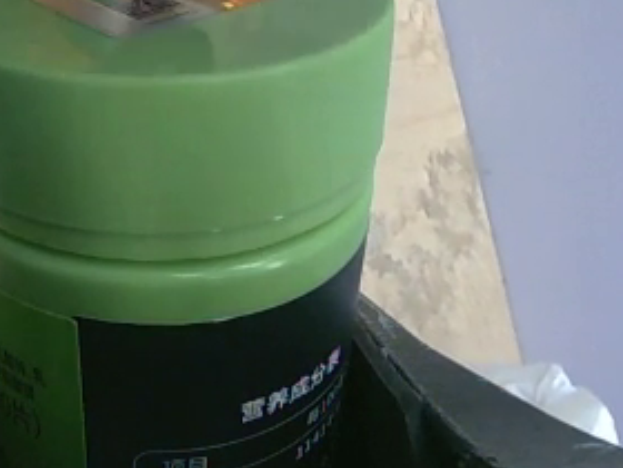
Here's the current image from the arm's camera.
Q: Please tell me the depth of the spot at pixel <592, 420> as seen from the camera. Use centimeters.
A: ~47.2cm
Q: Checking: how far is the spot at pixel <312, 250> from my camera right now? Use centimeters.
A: ~8.8cm
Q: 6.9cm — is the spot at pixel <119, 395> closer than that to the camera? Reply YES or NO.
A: NO
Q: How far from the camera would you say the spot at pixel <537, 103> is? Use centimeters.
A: ~63.8cm
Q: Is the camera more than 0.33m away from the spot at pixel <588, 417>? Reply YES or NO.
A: YES
